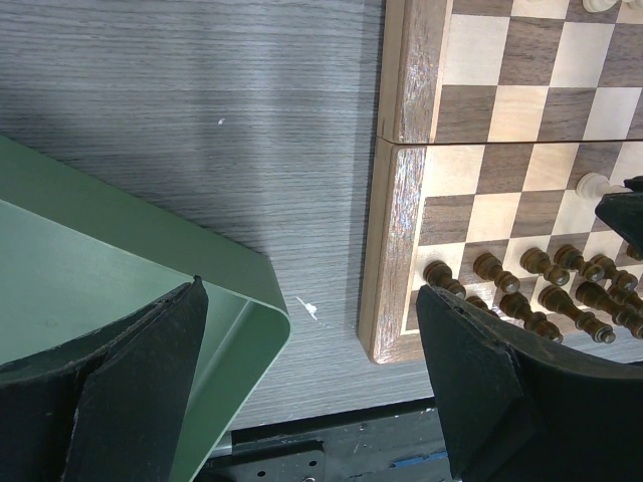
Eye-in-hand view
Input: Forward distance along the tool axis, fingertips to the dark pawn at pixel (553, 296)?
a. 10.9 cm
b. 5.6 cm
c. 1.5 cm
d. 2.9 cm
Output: b
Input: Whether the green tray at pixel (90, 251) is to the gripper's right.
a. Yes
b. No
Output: b
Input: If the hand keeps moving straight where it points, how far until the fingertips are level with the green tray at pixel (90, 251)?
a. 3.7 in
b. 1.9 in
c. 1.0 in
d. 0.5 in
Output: b
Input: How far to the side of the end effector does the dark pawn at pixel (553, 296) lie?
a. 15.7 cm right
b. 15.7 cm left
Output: a
